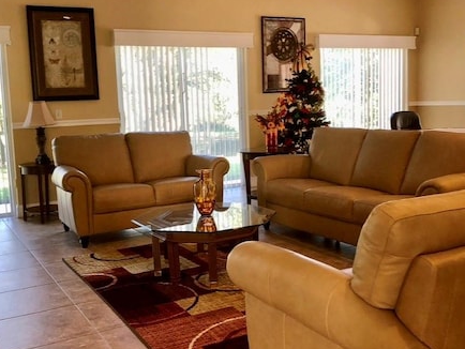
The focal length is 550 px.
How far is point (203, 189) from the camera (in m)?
3.826
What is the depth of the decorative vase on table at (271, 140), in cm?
645.7
